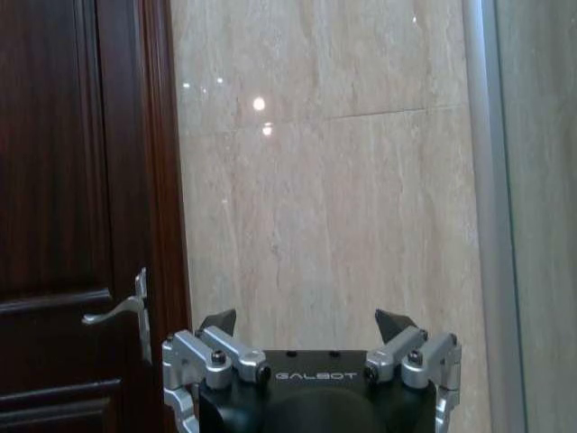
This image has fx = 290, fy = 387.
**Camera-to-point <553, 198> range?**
around 51.9 centimeters

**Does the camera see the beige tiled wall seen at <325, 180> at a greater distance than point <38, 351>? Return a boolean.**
false

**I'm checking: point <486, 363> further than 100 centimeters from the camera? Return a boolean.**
false

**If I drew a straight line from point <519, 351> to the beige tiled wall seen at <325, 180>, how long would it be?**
around 39.2 centimeters

